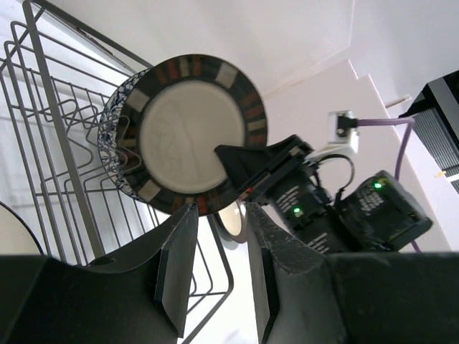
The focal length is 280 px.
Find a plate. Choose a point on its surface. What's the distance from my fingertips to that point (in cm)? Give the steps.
Where the fingertips would meet: at (220, 206), depth ≈ 14.9 cm
Plate: at (193, 104), depth ≈ 39.5 cm
Forward = object depth − fingertip depth = 39.5 − 14.9 = 24.6 cm
Right of the fingertips ≈ -4.7 cm
Down from the fingertips ≈ -11.7 cm
Straight-line distance = √(forward² + right² + down²) = √(24.6² + (-4.7)² + (-11.7)²) = 27.6 cm
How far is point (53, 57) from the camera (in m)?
0.437
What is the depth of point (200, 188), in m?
0.393
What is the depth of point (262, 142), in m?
0.380
